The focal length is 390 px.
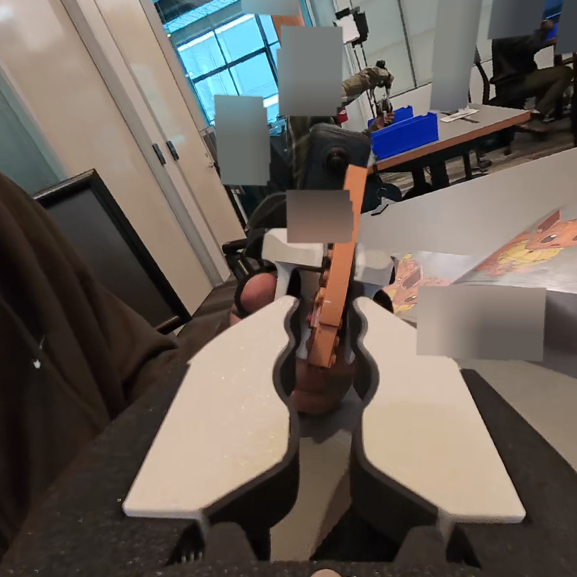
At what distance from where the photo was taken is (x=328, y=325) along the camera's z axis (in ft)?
0.48

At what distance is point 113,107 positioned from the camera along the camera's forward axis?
9.870ft

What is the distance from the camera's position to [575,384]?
21.2cm

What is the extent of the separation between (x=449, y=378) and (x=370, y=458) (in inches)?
1.25

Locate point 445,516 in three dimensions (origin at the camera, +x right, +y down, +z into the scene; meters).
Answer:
(0.026, 0.038, 0.057)

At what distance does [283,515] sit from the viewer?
0.07 metres

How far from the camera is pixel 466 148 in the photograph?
1.67m

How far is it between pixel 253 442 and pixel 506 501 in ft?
0.15

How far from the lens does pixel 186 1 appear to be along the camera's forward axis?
4659mm

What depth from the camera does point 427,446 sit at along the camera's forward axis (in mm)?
70

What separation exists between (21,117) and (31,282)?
2.33 m

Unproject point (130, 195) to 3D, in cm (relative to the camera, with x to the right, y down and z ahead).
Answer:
(-105.4, -61.0, 283.7)

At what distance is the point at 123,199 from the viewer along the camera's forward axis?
277.5 cm

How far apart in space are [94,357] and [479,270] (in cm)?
32.6

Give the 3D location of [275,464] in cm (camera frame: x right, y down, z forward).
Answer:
(-0.2, 3.3, 6.8)

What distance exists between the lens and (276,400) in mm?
83
